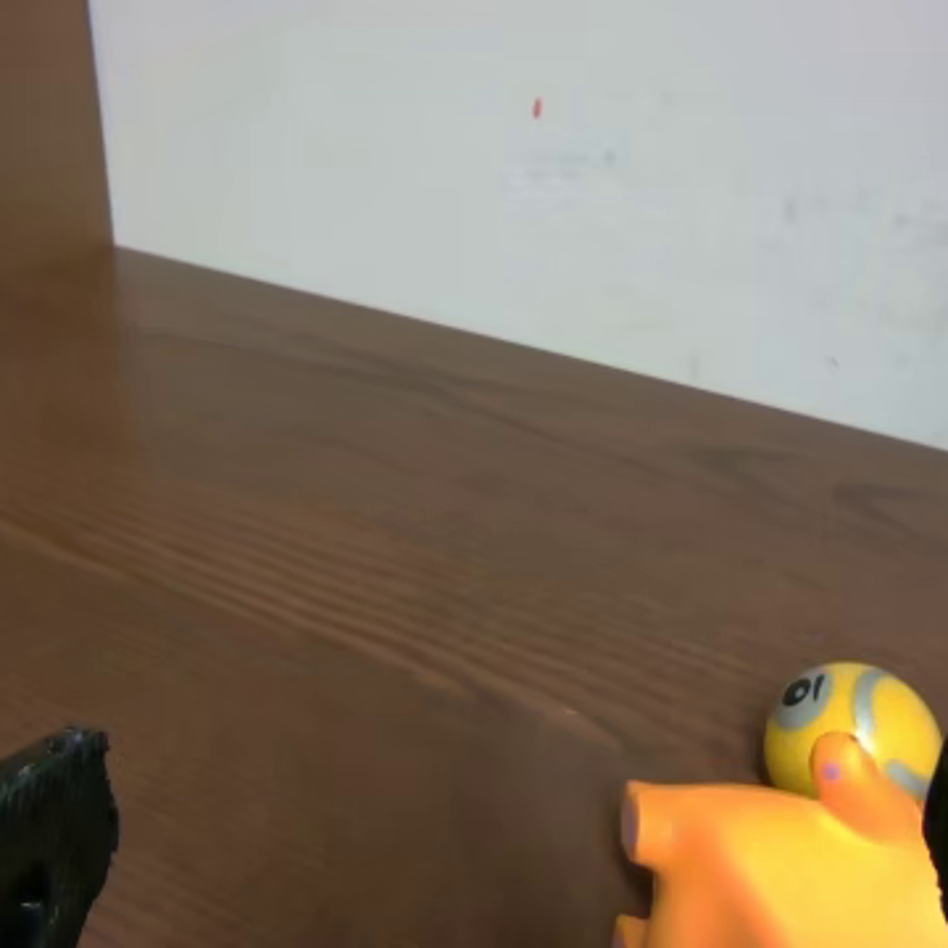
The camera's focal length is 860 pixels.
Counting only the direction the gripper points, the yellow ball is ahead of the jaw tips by 150 millimetres.
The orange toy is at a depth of 212 millimetres.
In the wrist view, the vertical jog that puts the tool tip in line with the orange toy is 110 millimetres down.
